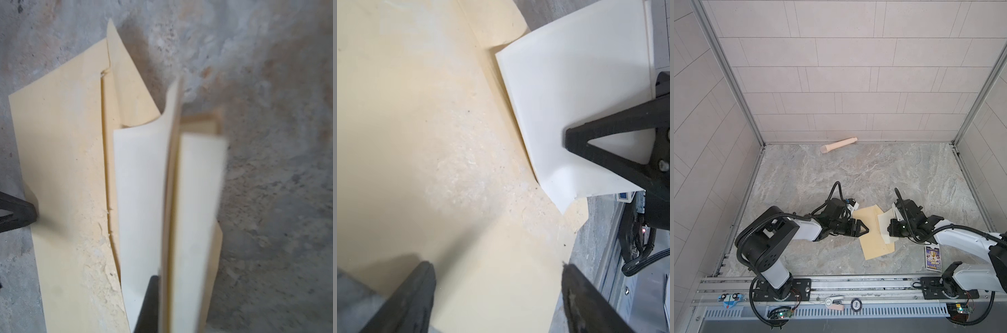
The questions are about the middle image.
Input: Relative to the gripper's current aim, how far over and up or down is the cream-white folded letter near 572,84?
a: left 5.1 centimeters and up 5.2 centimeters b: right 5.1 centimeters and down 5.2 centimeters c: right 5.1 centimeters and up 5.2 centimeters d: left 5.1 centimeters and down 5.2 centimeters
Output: c
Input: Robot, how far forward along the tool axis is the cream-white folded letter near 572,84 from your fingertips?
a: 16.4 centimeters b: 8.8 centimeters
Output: b
